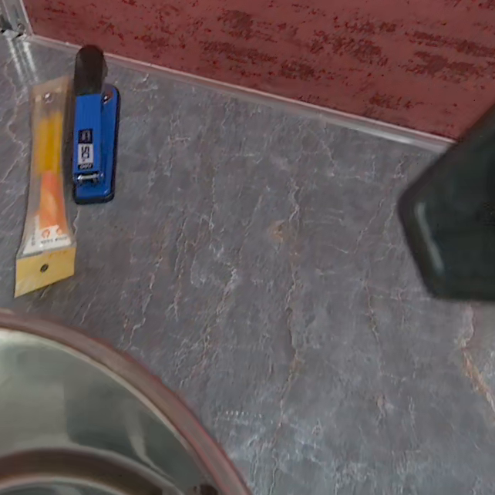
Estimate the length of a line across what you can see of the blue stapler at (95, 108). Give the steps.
Real size ≈ 15.0 cm
Edges: (92, 202), (98, 47)
Size in the image = √((98 − 92)² + (202 − 47)²) = 155 px
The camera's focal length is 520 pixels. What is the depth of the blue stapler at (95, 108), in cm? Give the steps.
Distance from the camera = focal length × real size ÷ size in the image = 520 × 15.0 ÷ 155 = 50.3 cm
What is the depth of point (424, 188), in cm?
7.1
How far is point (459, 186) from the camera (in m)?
0.069
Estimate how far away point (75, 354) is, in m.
0.195
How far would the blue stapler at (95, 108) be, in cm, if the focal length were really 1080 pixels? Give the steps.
Distance from the camera = focal length × real size ÷ size in the image = 1080 × 15.0 ÷ 155 = 104.5 cm
